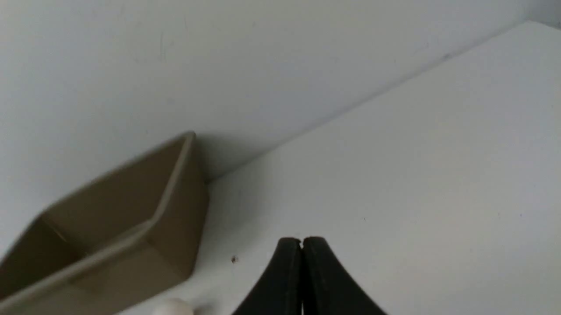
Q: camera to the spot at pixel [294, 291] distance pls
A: around 8.5 centimeters
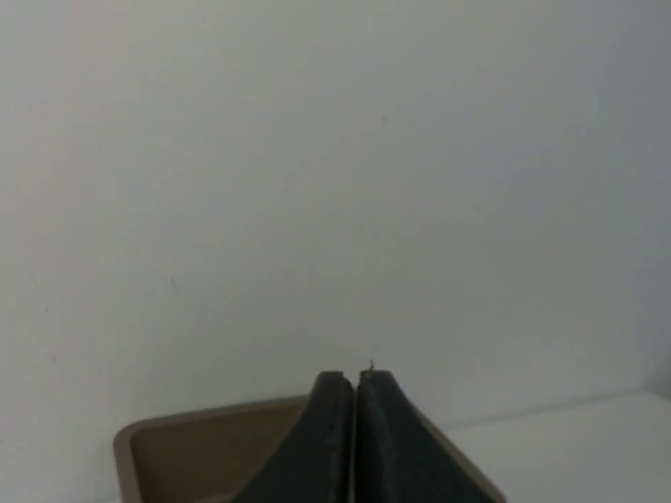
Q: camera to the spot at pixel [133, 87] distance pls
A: around 48.3 centimeters
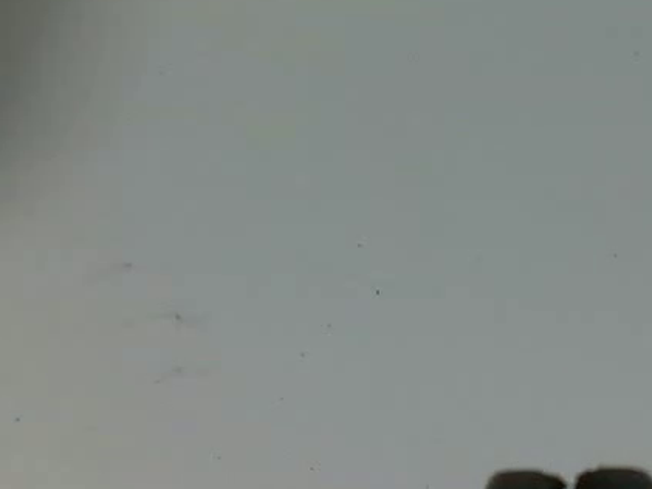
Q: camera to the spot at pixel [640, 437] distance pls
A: around 33.8 centimeters
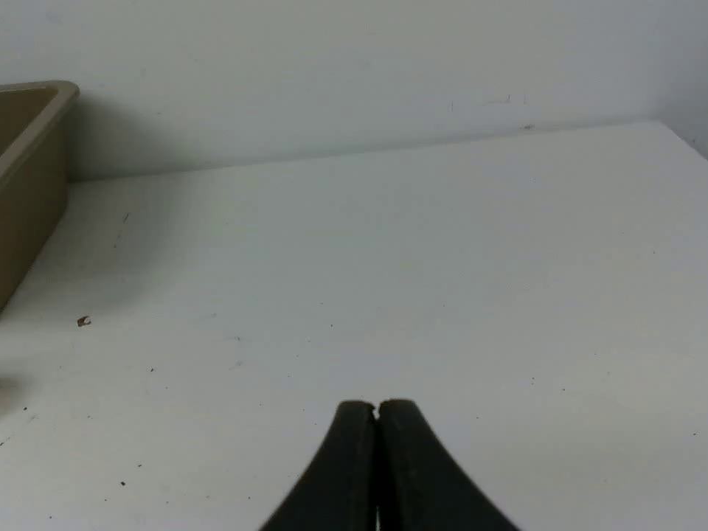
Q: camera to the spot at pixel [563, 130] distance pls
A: around 59.7 centimeters
